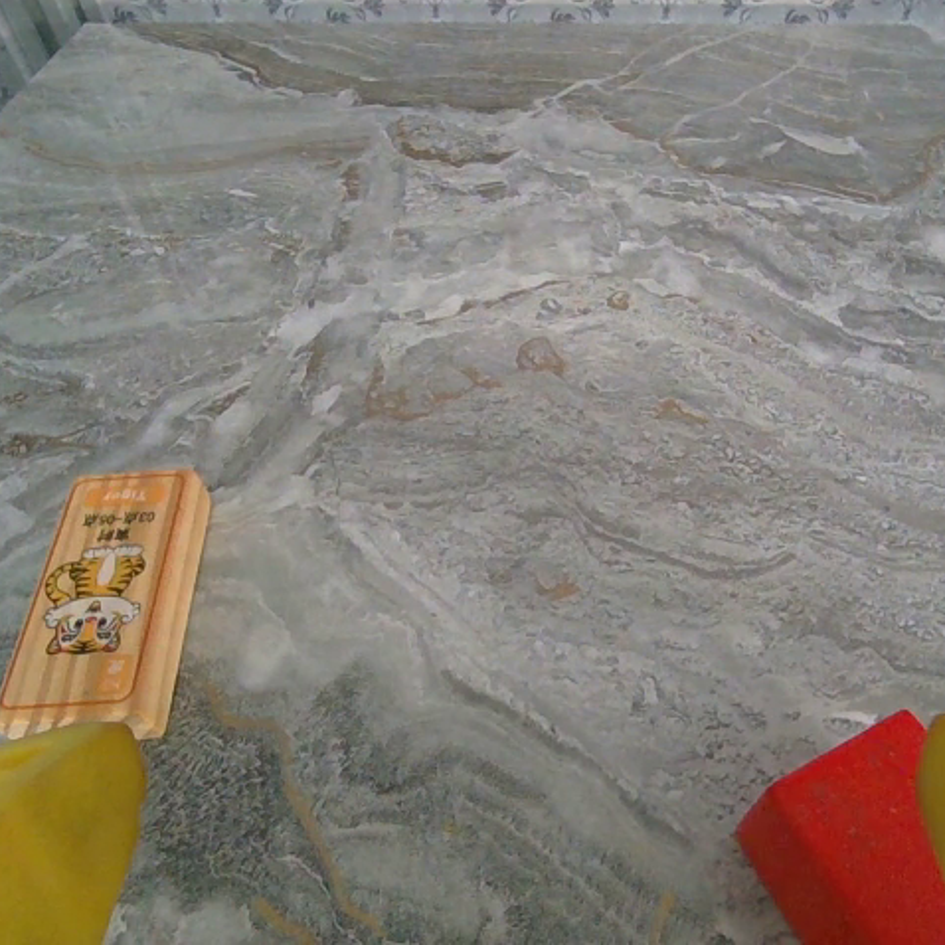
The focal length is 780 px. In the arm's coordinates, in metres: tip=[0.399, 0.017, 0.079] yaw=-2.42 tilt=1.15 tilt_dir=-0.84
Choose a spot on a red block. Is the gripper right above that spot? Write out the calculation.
Red block: pixel (835, 845)
Spot straight below the gripper: (529, 884)
Gap right in the image ≈ 0.046 m
Gap up in the image ≈ -0.001 m
Image right, in the arm's axes = (cos(yaw), sin(yaw)) = (cos(-2.42), sin(-2.42)) = (-0.751, -0.661)
Image up, in the arm's axes = (-sin(yaw), cos(yaw)) = (0.661, -0.751)
Move = gap right * image right + gap up * image up = 0.046 * (-0.751, -0.661) + (-0.001) * (0.661, -0.751) = (-0.035, -0.030) m
New position = tip + move = (0.399, 0.017) + (-0.035, -0.030) = (0.364, -0.013) m
Distance to move = sqrt((-0.035)^2 + (-0.030)^2) = 0.046 m
Lined up (within 0.02 m)? 0.046 >= 0.02, so no
